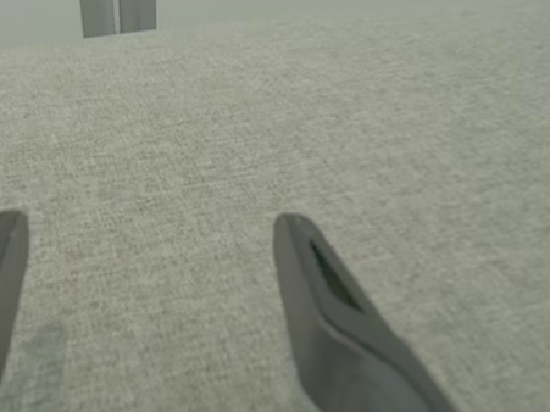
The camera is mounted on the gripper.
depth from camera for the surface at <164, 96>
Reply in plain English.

194 mm from the camera.

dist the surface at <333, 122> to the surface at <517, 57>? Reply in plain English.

Best guess: 89 mm.

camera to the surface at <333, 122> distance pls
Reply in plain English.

186 mm from the camera.

